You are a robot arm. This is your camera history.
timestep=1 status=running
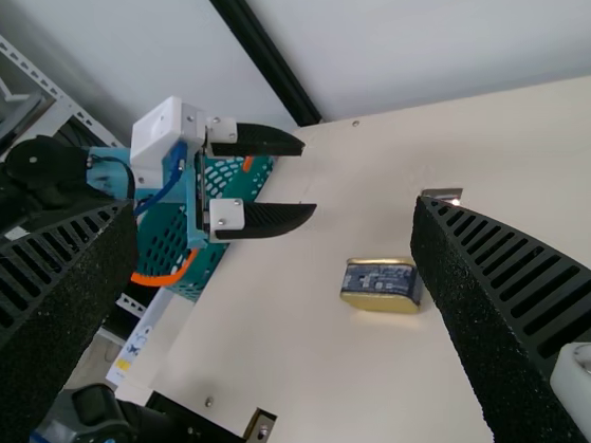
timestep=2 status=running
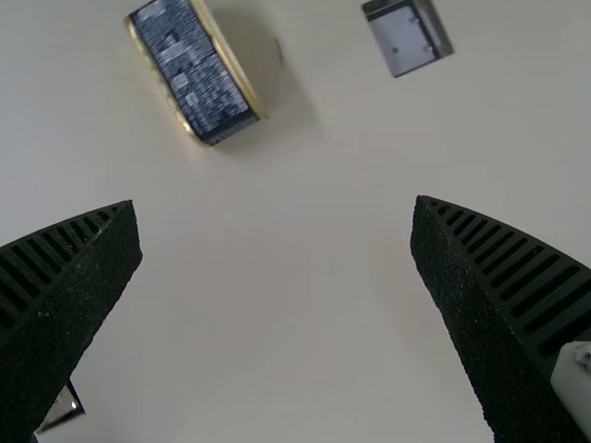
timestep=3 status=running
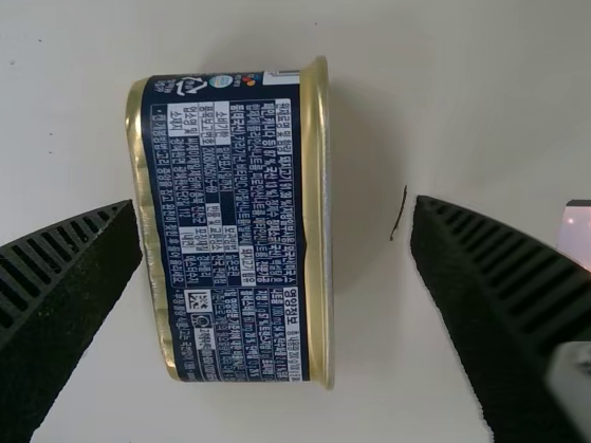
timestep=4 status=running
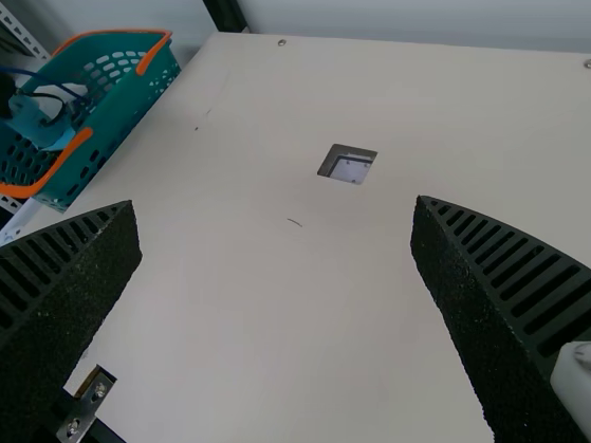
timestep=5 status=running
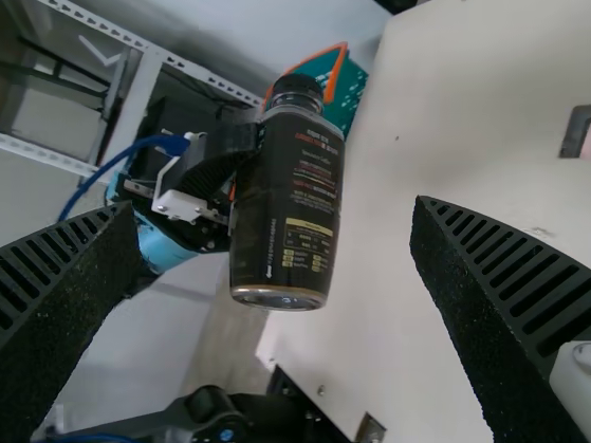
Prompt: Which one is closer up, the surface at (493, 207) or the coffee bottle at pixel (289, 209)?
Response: the coffee bottle at pixel (289, 209)

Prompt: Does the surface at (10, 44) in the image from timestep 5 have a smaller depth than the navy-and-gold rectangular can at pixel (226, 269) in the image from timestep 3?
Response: nope

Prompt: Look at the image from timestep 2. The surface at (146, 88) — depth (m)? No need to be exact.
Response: 0.31 meters

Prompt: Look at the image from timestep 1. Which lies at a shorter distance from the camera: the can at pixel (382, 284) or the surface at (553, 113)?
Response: the can at pixel (382, 284)

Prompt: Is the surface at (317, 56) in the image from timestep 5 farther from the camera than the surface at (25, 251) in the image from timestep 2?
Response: yep

